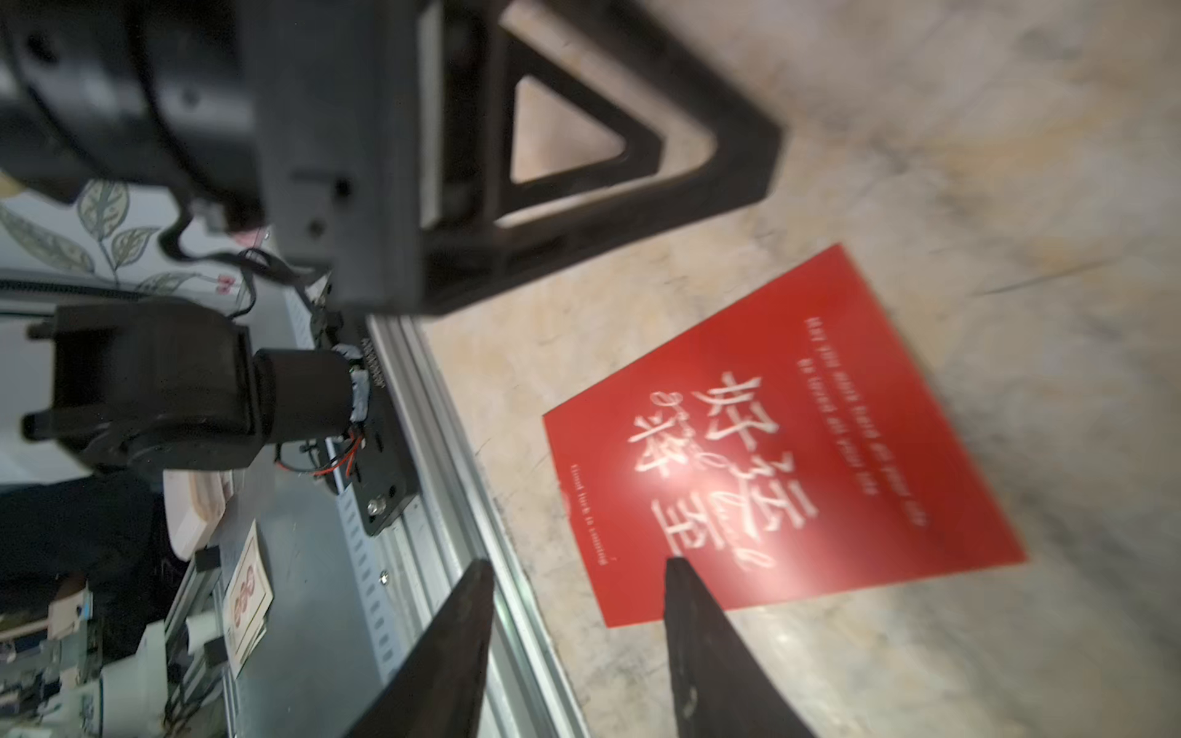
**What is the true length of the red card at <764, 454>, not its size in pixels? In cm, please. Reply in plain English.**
close to 14.2 centimeters

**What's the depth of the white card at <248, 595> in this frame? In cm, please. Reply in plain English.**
About 46.9 centimeters.

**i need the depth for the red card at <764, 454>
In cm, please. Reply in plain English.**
Somewhere near 14.2 centimeters.

